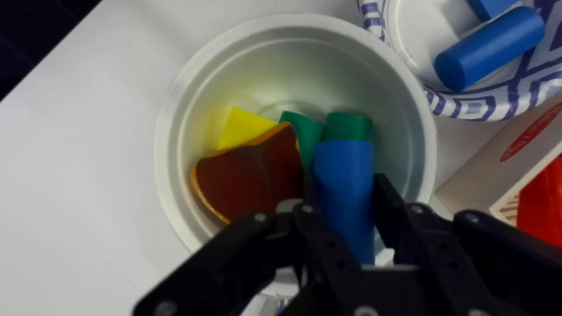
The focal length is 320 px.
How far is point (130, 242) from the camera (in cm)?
23.2
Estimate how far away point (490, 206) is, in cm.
18.8
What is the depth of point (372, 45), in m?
0.182
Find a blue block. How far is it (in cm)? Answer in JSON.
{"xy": [500, 42], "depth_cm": 21.7}
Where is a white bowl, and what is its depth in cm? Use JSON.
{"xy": [299, 62], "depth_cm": 20.2}
